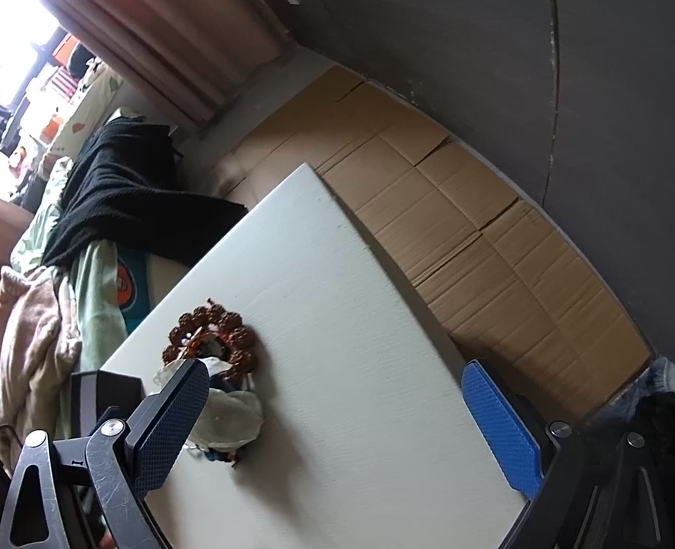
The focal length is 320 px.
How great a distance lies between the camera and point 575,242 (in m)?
0.51

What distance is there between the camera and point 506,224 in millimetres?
598

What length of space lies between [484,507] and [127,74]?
5.296 ft

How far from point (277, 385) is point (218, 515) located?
0.14m

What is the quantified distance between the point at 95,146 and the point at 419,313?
1182 mm

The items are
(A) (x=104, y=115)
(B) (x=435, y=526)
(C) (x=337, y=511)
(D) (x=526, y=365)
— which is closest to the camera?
(B) (x=435, y=526)

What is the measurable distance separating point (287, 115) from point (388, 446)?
1.18 meters

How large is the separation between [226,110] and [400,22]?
1.13m

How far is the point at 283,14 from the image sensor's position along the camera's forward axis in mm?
1058

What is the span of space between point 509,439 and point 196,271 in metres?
0.30

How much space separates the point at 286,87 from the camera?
117.1cm

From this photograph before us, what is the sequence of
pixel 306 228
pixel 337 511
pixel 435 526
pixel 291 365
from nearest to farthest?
pixel 435 526 < pixel 337 511 < pixel 291 365 < pixel 306 228

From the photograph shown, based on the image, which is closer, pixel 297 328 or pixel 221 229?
pixel 297 328

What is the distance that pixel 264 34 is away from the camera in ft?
3.67

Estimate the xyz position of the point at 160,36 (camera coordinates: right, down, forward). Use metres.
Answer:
(-0.754, -1.021, 0.898)

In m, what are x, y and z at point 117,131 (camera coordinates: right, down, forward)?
(-0.794, -0.519, 0.847)

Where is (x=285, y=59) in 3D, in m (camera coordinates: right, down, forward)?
(-0.251, -1.048, 1.263)

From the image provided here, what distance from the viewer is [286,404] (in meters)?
0.21

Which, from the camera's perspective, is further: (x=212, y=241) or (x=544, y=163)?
(x=212, y=241)

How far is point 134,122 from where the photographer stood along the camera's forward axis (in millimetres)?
903

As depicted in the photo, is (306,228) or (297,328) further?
(306,228)

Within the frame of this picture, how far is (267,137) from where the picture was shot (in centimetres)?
109.2

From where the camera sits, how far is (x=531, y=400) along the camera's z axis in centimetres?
47.2
